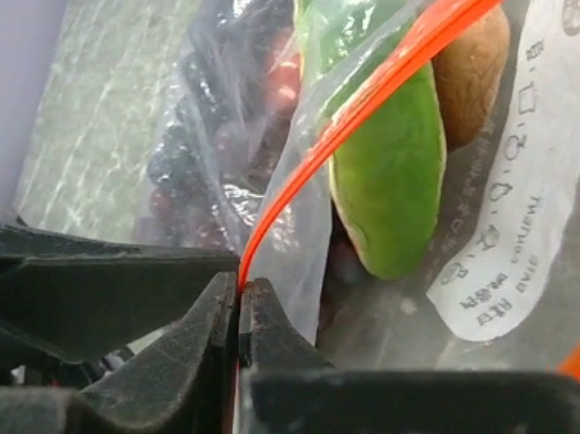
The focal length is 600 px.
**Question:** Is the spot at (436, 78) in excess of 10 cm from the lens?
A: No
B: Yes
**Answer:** B

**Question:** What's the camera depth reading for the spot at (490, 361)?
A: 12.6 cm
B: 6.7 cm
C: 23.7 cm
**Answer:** C

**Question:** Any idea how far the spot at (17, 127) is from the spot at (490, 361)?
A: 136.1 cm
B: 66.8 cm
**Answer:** B

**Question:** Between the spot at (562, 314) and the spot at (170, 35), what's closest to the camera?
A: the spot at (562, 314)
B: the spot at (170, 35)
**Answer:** A

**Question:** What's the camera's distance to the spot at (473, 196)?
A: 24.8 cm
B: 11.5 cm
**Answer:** A

